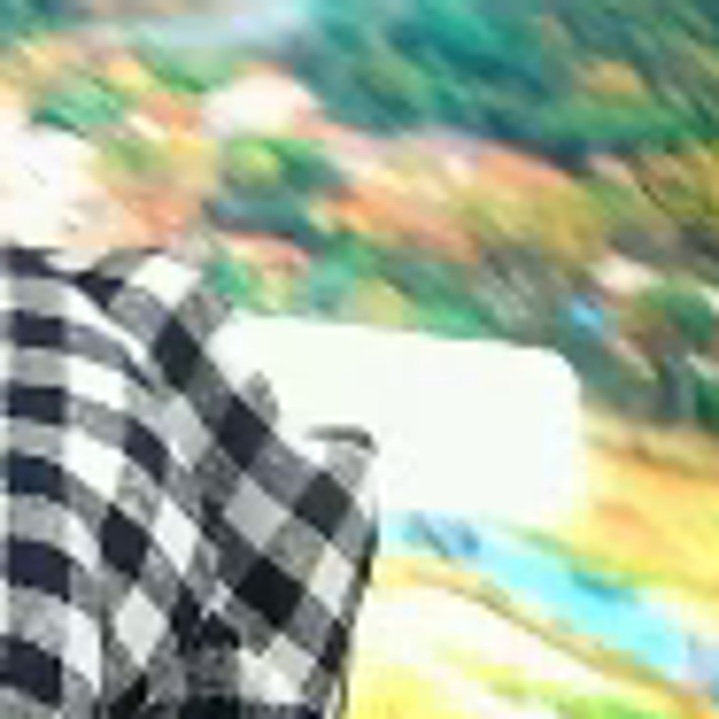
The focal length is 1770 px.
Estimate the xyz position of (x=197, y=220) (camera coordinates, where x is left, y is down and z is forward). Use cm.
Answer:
(5.5, -4.8, 61.7)

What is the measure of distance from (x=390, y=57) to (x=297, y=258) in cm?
8.9

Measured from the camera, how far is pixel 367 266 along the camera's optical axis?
62.3cm

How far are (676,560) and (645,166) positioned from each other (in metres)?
0.146

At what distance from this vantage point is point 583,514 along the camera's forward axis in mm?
601

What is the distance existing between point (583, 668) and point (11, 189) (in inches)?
9.77

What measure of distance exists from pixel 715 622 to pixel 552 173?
0.168 metres

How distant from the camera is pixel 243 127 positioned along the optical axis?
637 mm

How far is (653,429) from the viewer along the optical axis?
2.035 ft

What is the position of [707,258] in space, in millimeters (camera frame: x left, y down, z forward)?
(-118, -33, 653)

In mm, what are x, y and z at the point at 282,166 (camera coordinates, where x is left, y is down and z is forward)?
(27, -67, 633)

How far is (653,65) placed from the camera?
68.2cm

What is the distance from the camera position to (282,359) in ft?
1.972

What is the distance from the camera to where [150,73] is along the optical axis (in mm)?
638

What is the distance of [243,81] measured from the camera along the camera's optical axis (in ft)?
2.115

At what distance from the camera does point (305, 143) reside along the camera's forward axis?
639 mm

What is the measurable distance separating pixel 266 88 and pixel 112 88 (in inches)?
2.15

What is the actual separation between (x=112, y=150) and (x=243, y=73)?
0.188 feet
